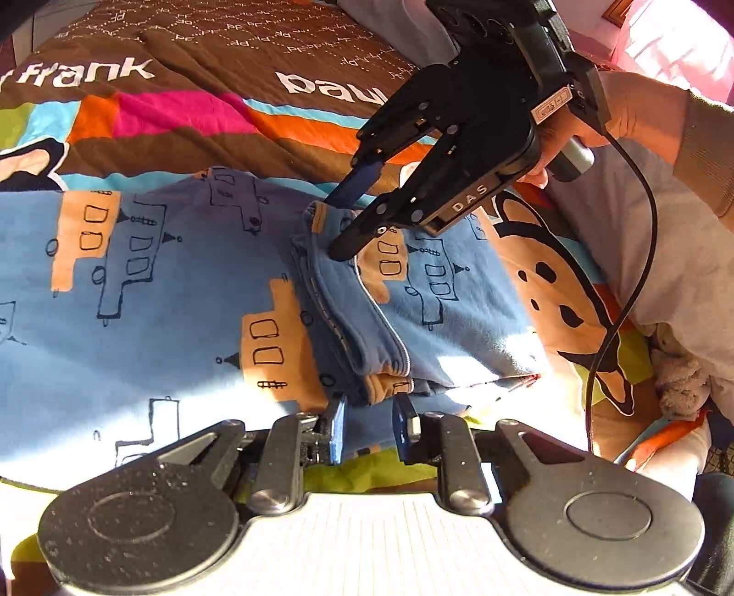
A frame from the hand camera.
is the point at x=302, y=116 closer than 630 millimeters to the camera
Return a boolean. true
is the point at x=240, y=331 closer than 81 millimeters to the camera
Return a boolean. false
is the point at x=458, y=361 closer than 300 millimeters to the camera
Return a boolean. true
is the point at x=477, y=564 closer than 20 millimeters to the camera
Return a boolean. false
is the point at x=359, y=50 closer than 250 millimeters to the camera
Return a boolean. false
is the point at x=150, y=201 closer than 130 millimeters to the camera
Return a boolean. false
